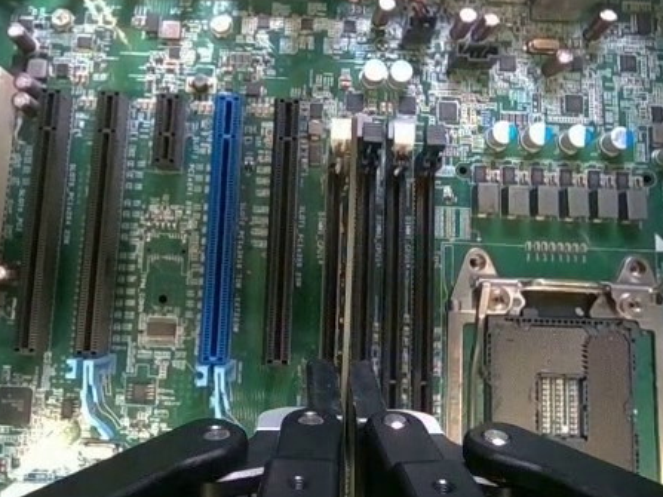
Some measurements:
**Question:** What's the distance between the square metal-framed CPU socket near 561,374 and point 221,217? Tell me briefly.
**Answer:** Straight line: 4.9 inches.

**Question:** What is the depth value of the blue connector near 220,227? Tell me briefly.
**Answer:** 7.6 inches.

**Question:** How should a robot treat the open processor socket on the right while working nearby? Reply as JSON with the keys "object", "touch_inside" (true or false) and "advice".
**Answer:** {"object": "processor socket", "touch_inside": false, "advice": "Keep the gripper and any loose parts clear of the delicate contacts inside the frame."}

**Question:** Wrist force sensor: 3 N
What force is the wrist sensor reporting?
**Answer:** 3 N

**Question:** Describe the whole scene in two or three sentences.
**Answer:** A green computer motherboard fills the view, with long expansion slots on the left, memory slots in the middle and a metal-framed processor socket on the right. A black gripper reaches in from the bottom, holding a thin upright board at the memory slots.

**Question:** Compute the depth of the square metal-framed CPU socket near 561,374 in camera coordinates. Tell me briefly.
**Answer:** Depth: 7.9 inches.

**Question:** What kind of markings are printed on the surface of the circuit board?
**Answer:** Small white lettering and outlines are printed on the board around its parts.

